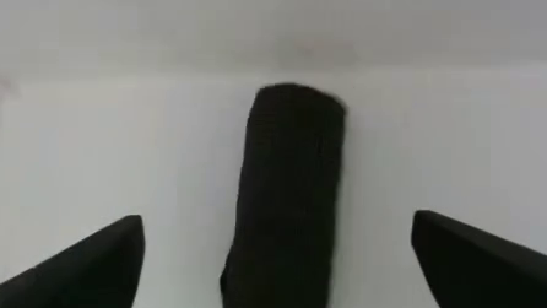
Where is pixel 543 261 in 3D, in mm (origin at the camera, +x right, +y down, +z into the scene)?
(50, 20, 78)

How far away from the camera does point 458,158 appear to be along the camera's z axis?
0.692 ft

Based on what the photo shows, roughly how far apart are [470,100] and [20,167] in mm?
264

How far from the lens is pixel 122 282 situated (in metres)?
0.09

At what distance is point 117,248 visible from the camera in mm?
85

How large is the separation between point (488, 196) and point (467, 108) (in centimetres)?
4.7

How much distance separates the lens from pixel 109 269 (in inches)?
3.22

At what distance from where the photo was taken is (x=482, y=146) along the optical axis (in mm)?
211

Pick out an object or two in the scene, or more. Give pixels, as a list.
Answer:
- black block (280, 292)

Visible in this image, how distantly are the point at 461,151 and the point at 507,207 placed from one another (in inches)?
1.33

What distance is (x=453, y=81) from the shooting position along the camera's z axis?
220 mm

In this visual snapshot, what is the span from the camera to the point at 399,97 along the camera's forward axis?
22.1 cm

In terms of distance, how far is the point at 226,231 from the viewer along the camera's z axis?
21.2 centimetres

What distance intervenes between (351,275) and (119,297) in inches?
5.41

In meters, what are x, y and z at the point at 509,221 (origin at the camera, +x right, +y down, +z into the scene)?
(0.112, 0.032, 0.199)
